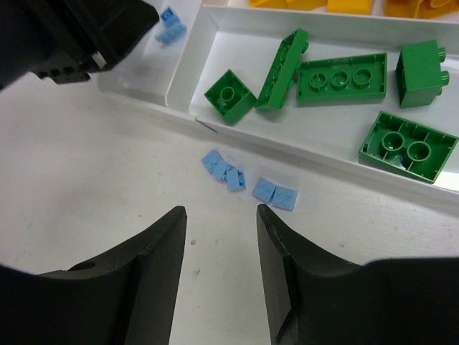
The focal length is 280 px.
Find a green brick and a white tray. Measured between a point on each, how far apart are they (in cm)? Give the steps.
Green brick: at (400, 146), depth ≈ 18.2 cm
White tray: at (237, 39), depth ≈ 27.0 cm
Offset in the image plane ≈ 15.3 cm
Depth offset = 27.0 - 18.2 = 8.8 cm
Total distance = sqrt(offset in the image plane^2 + depth offset^2) = sqrt(15.3^2 + 8.8^2) = 17.7 cm
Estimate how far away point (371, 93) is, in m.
0.202
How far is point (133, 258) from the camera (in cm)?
8.1
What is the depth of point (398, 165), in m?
0.188
